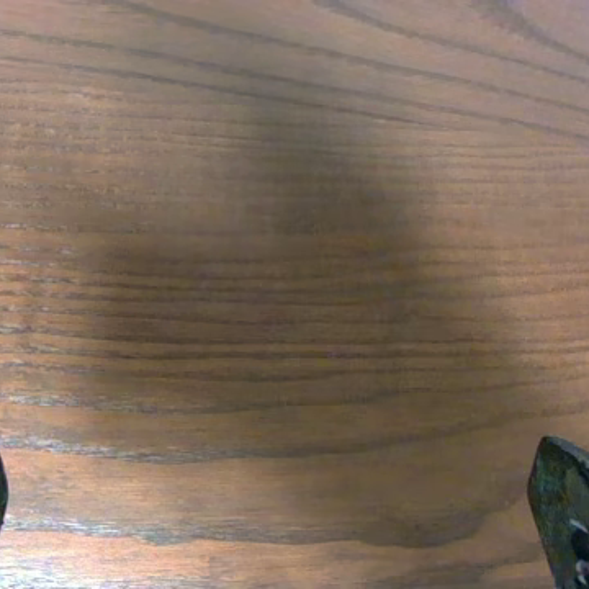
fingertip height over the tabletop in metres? 0.10 m
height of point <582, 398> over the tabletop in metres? 0.00 m
